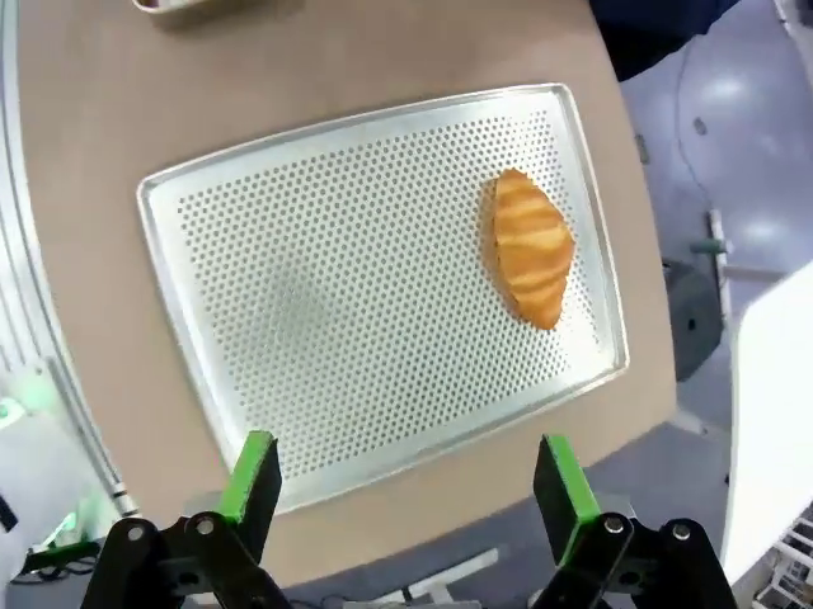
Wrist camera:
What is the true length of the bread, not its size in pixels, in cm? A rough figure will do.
13 cm
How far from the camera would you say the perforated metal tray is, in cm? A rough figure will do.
38 cm
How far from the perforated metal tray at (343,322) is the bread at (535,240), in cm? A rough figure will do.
17 cm
